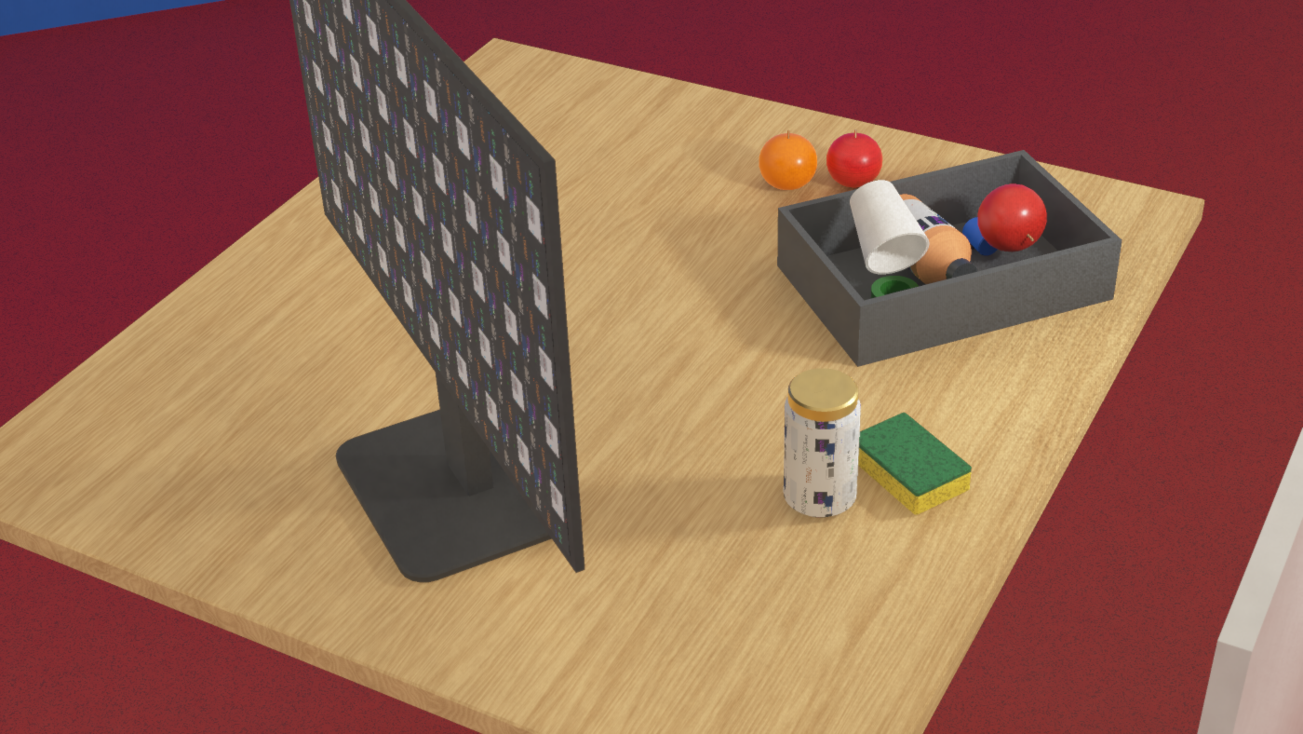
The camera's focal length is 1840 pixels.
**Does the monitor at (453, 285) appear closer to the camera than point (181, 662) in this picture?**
Yes.

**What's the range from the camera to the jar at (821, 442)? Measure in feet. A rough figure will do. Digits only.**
5

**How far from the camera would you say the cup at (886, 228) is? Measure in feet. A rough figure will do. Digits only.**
6

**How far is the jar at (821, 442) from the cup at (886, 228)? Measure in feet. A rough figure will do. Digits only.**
1

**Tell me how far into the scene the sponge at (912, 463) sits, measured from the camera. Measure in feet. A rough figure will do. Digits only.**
6

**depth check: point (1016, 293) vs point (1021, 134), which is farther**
point (1021, 134)

